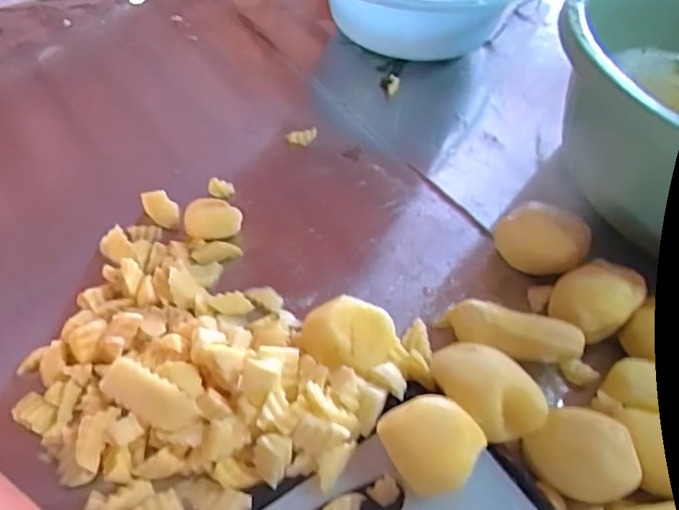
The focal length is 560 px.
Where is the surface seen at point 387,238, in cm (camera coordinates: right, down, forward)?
(4.5, -1.5, 51.7)

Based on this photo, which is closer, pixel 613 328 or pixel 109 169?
pixel 613 328

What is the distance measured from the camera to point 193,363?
1.280ft

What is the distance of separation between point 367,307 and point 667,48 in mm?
496

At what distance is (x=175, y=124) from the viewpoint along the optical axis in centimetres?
208.4

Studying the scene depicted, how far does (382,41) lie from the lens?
0.659 metres

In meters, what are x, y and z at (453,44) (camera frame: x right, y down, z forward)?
(0.132, -0.244, 0.650)

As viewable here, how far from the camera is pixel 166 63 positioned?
6.436ft

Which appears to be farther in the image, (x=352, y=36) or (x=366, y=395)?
(x=352, y=36)

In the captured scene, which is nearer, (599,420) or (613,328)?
(599,420)

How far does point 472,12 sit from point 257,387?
45.7 centimetres

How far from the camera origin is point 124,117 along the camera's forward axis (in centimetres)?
216.6

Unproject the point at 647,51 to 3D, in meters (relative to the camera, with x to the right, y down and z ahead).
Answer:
(0.347, -0.230, 0.634)

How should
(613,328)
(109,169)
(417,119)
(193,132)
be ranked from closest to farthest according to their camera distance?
(613,328), (417,119), (193,132), (109,169)

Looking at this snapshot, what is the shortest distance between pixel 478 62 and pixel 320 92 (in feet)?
0.724

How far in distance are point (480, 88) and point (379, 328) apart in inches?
15.09

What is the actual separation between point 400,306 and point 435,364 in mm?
75

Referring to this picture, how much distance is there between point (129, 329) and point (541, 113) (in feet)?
1.617

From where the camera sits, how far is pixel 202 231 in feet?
1.583

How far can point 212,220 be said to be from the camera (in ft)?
1.582

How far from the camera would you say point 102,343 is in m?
0.398

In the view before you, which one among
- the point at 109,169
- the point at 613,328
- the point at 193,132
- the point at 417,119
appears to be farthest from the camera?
the point at 109,169

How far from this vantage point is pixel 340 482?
35.5cm
